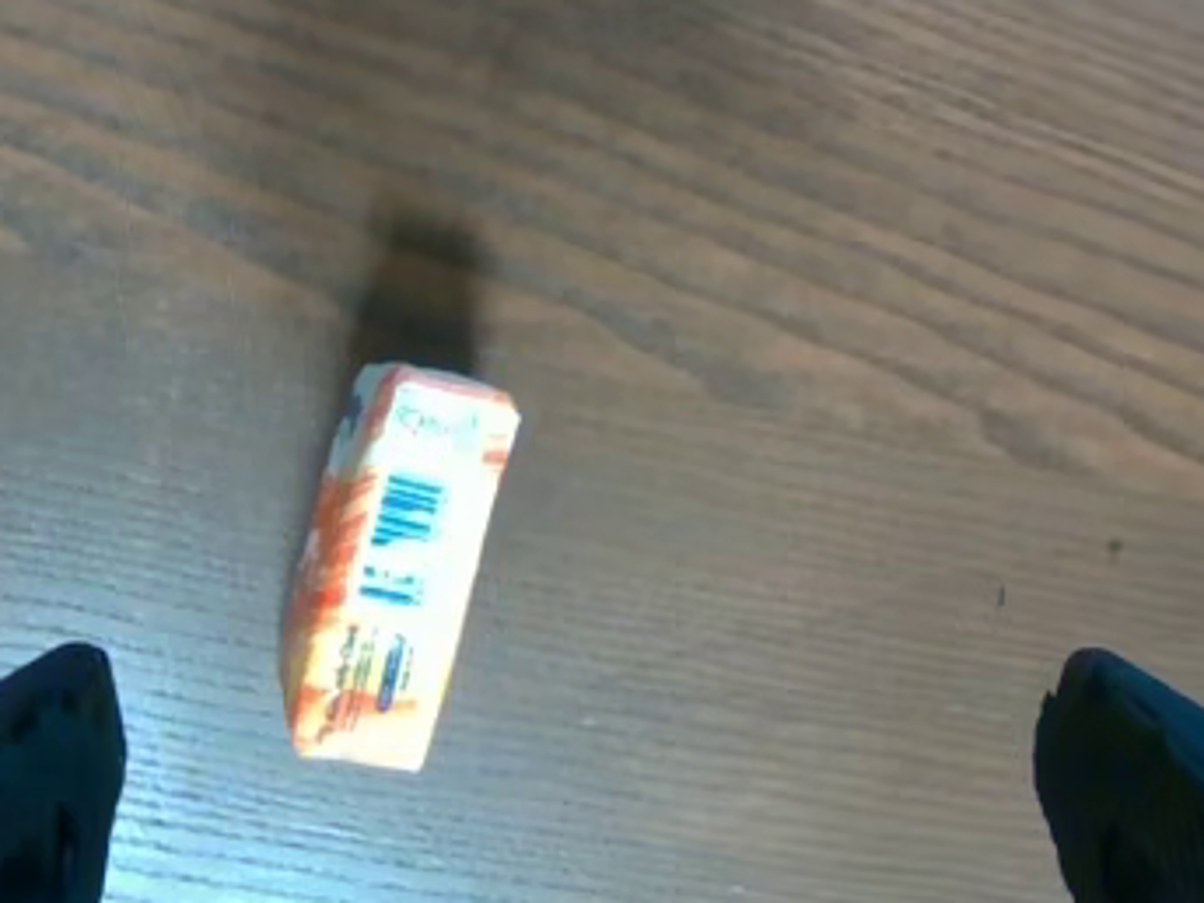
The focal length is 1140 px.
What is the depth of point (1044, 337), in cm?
31.3
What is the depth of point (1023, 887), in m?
0.304
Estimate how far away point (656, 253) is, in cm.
28.6
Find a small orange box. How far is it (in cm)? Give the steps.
Pixel: (428, 432)
Opposite edges: (337, 757), (440, 372)
Apparent size = sqrt((440 - 337)^2 + (757 - 372)^2) = 399 px
Actual size: about 7.4 cm
Depth = focal length * actual size / apparent size = 1140 * 7.4 / 399 = 21.1 cm
